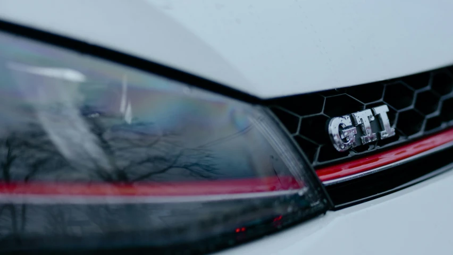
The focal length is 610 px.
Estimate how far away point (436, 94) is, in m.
0.84
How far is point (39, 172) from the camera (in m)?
0.56
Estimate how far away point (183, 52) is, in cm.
60.8
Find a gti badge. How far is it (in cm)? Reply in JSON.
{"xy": [365, 122], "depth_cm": 70.9}
